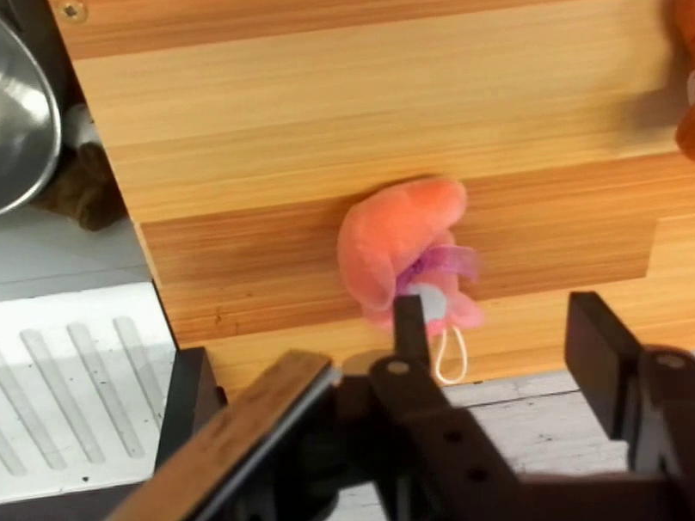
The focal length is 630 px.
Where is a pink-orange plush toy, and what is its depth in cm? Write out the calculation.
Position in the image: (399, 255)
Endpoints: (339, 270), (472, 251)
Size in the image = sqrt((472 - 339)^2 + (270 - 251)^2) = 134 px
Physical size ≈ 5.2 cm
Depth = focal length * physical size / size in the image = 630 * 5.2 / 134 = 24.4 cm
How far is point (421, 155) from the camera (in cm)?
22.4
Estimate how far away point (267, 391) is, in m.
0.113
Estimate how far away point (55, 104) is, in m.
0.260
